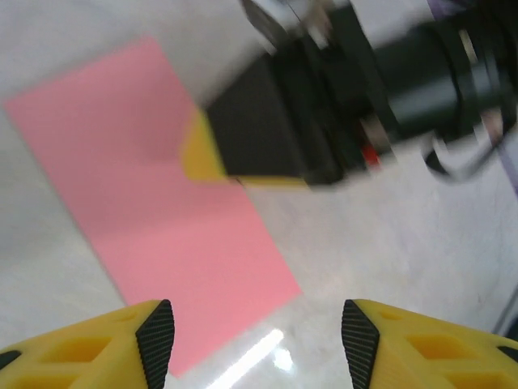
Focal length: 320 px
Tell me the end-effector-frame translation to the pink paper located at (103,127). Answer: 9.9 centimetres to the left, 2.2 centimetres up, 13.7 centimetres forward
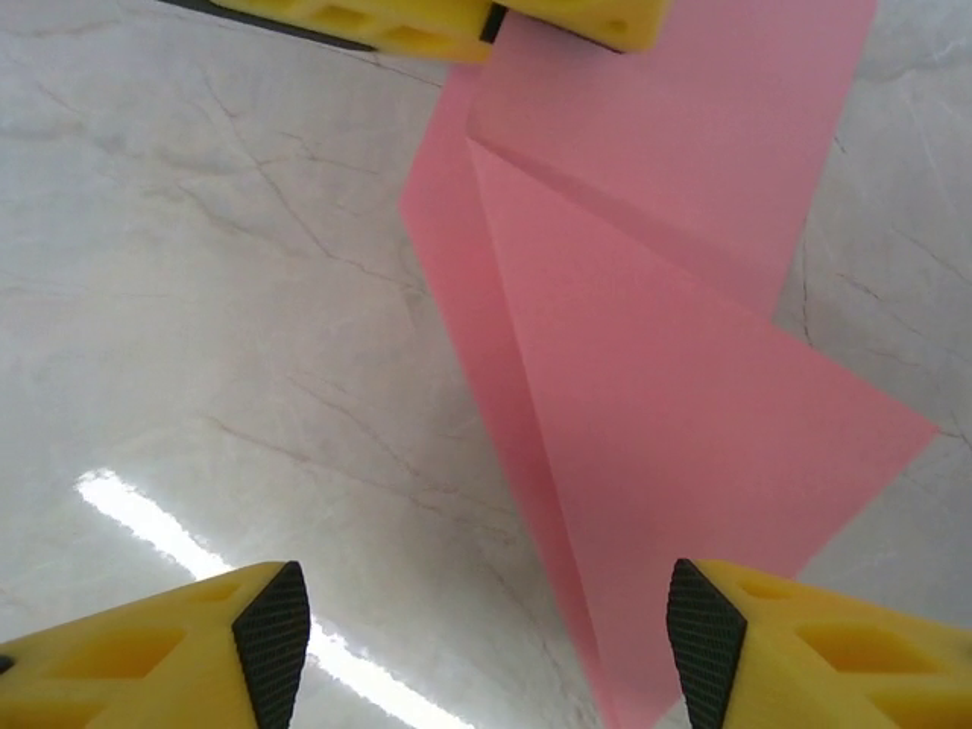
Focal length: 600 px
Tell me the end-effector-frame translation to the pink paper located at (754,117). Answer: 6.5 centimetres to the right, 6.3 centimetres up, 8.8 centimetres forward
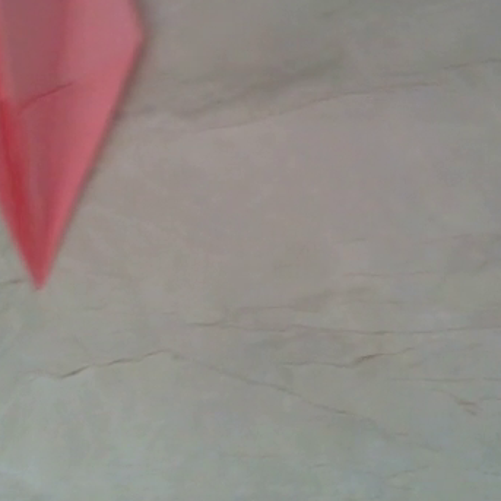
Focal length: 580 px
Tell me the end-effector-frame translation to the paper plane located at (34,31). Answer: 11.1 centimetres to the left, 0.5 centimetres up, 22.9 centimetres forward
